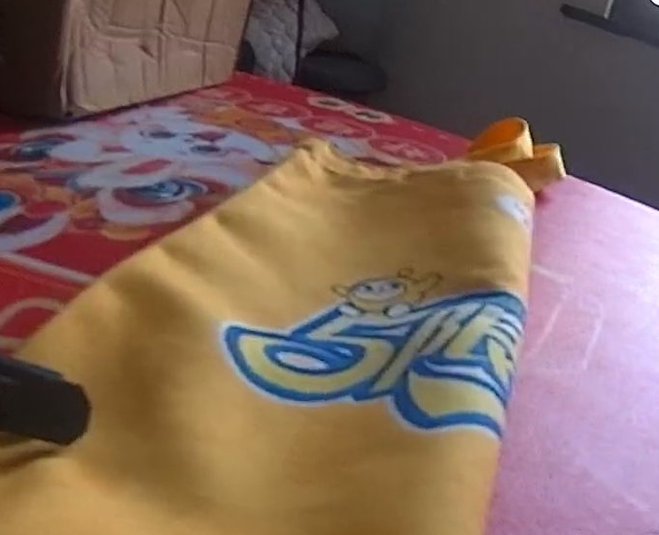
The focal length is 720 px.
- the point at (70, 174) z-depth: 0.452 m
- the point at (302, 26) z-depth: 1.305 m
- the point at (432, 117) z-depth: 1.568 m
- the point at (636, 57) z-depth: 1.372 m
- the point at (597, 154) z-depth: 1.450 m
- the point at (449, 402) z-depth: 0.236 m
